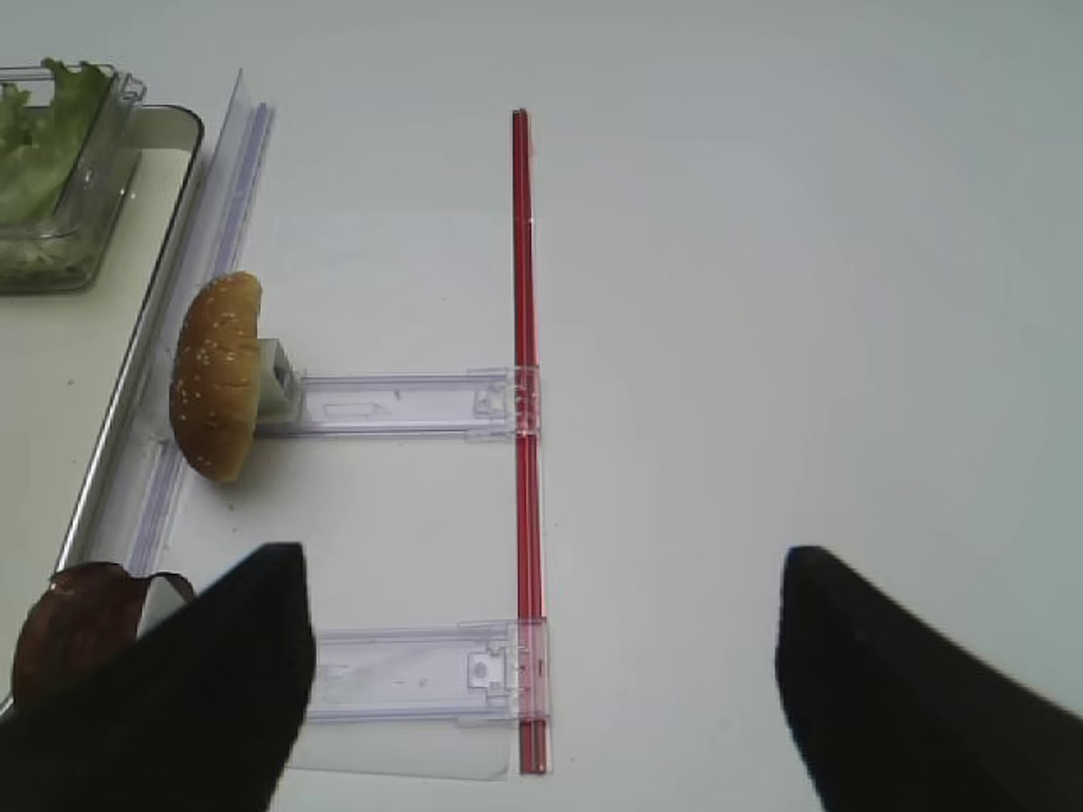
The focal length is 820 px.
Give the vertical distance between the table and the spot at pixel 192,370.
~6.6 cm.
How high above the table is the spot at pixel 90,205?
~2.7 cm.
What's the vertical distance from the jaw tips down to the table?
~22.2 cm.
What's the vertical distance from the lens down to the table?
~33.8 cm.
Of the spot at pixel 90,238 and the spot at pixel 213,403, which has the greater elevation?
The spot at pixel 213,403.
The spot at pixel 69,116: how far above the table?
~5.3 cm.
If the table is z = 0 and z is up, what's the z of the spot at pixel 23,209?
~3.9 cm.
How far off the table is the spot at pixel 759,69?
~0.0 cm.
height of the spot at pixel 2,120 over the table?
~5.4 cm.
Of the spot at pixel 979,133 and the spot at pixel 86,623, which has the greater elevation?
The spot at pixel 86,623.
